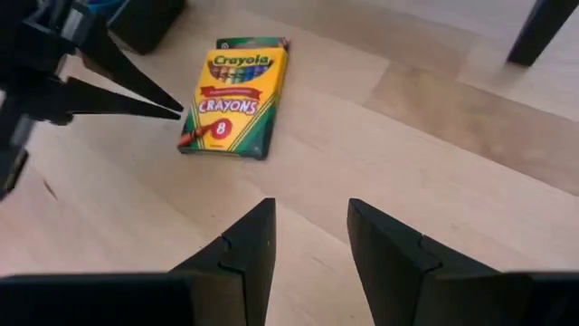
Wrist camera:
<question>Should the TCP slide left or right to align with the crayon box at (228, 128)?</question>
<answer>Left</answer>
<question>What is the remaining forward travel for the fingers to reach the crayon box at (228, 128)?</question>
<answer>12.6 cm</answer>
